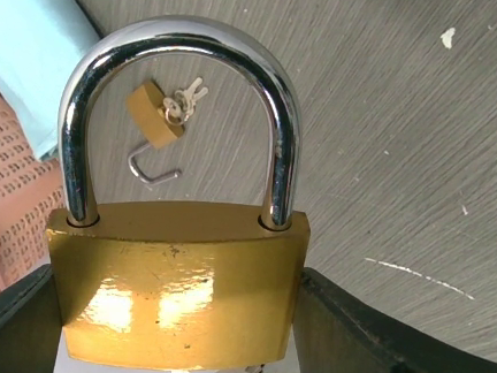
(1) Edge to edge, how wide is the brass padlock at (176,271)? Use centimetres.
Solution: Probably around 5.5 cm.
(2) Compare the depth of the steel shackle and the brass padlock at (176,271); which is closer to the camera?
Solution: Looks like the steel shackle.
